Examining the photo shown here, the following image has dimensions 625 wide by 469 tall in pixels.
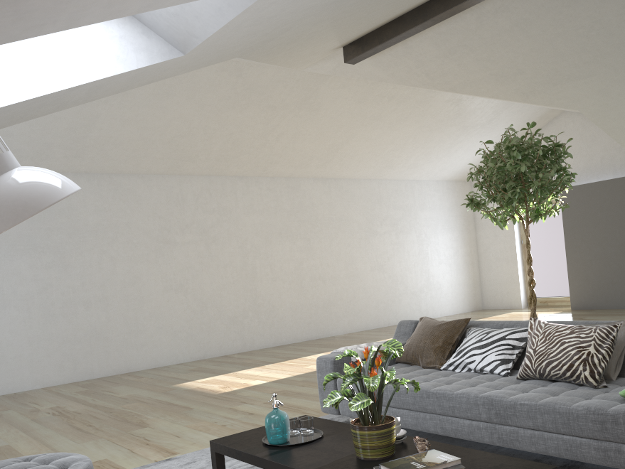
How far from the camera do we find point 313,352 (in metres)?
8.95

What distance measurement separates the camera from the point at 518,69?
7.08 meters

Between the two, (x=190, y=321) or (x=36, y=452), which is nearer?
(x=36, y=452)

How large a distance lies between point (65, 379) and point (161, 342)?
137cm

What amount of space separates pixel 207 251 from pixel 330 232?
2.42 meters

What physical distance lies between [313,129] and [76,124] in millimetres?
3353

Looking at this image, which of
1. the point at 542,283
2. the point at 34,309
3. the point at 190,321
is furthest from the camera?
the point at 542,283

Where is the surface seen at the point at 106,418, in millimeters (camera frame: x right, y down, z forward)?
(-1849, 1657, 5659)

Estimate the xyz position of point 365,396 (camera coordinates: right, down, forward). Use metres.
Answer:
(0.22, 0.66, 2.53)

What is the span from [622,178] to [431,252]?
374 centimetres

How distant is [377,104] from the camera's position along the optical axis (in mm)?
9430

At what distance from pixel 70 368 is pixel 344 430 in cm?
626

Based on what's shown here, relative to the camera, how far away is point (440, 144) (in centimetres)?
1138

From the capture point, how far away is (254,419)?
500 cm

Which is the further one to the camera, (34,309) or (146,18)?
(34,309)

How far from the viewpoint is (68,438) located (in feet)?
16.5

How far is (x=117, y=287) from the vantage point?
28.9ft

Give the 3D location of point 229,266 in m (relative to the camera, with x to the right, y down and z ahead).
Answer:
(-1.29, 0.51, 9.86)

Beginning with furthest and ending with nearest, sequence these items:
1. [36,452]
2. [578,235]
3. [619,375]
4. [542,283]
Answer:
[542,283], [578,235], [36,452], [619,375]

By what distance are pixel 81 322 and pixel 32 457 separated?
556cm

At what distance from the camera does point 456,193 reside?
13.2 metres

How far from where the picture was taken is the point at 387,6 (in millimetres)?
5379

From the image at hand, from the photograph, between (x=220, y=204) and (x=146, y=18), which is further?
(x=220, y=204)
